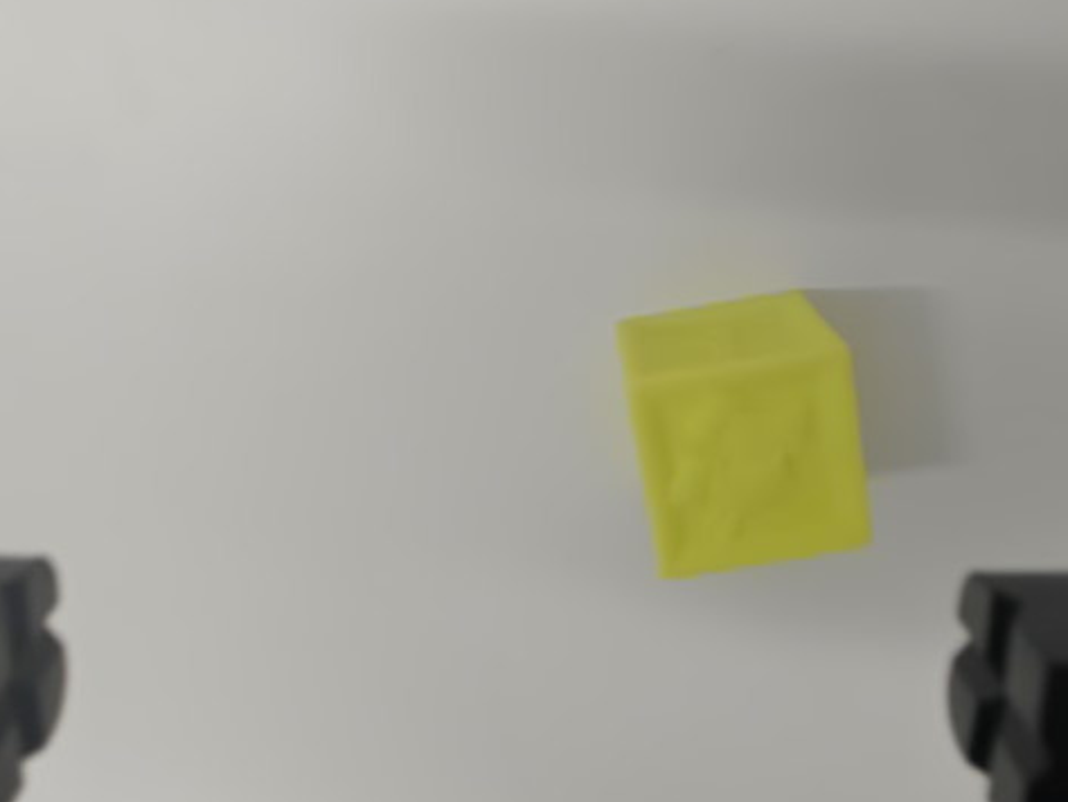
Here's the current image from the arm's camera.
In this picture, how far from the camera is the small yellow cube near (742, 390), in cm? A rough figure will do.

I'd estimate 28 centimetres.

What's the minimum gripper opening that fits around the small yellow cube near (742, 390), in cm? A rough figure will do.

It measures about 5 centimetres.

